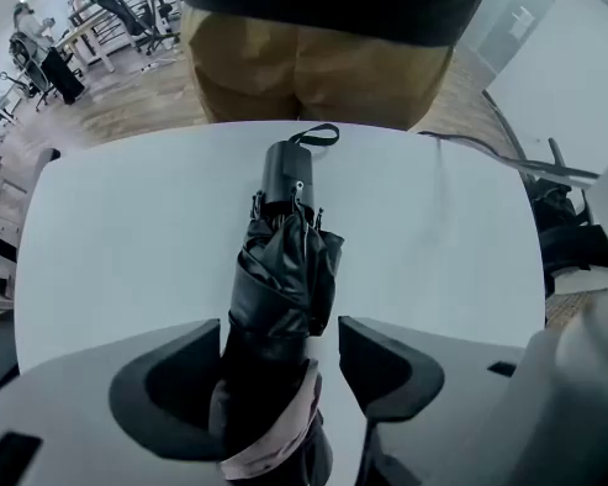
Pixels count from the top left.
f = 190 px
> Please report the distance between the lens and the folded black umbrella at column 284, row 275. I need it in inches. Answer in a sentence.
It's roughly 3.4 inches from the lens.
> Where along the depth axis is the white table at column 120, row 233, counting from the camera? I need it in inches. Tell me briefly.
Roughly 4.8 inches from the viewpoint.
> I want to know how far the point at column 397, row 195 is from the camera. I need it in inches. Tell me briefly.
Somewhere near 6.4 inches.
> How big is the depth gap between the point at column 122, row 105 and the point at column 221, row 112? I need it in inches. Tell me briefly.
27.4 inches more distance.
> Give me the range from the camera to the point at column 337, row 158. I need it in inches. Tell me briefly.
Somewhere near 6.4 inches.
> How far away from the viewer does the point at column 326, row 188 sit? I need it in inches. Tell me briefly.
Maybe 6.1 inches.
